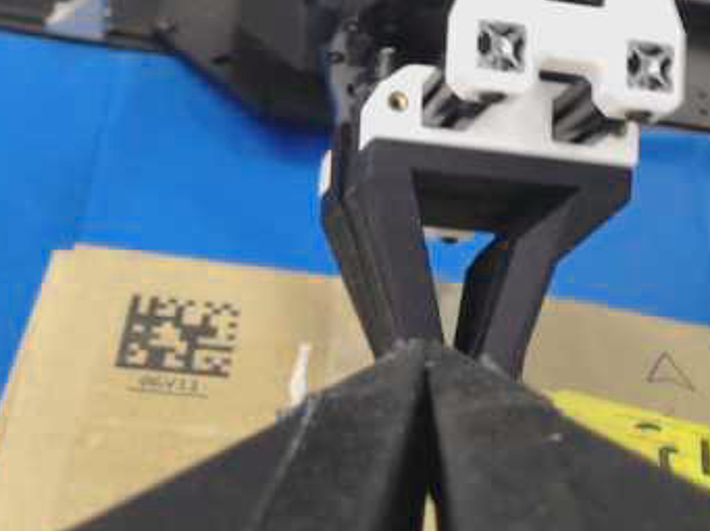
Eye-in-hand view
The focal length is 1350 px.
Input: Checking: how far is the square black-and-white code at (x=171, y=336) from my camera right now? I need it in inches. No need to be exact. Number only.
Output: 15
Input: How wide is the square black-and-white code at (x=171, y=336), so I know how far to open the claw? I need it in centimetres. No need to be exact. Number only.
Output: 3
